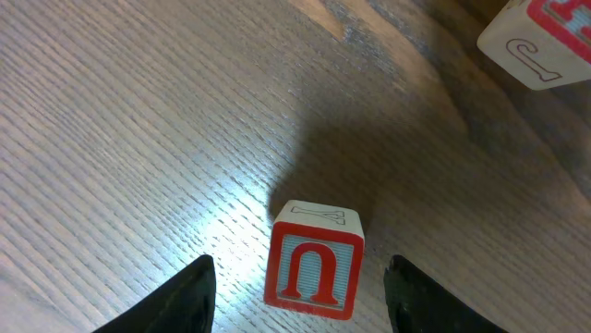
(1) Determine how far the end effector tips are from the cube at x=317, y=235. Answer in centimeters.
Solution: 1.4 cm
